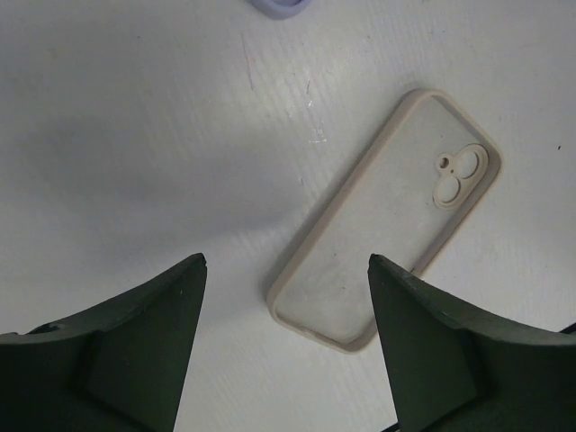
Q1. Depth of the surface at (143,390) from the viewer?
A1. 8.9 centimetres from the camera.

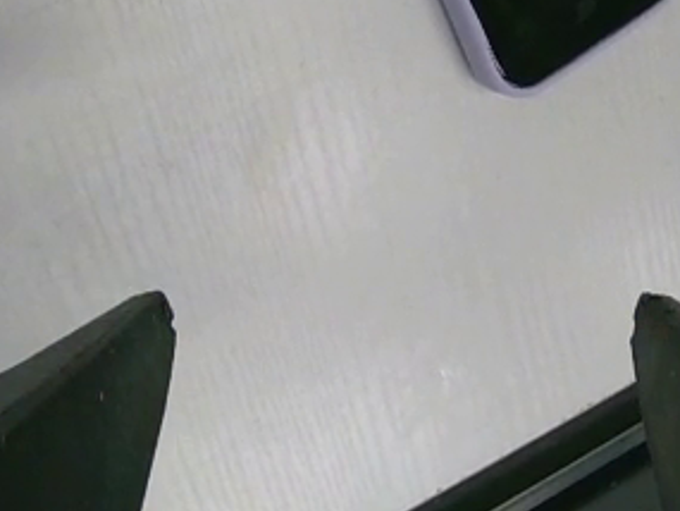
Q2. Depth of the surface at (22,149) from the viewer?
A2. 22.3 centimetres from the camera.

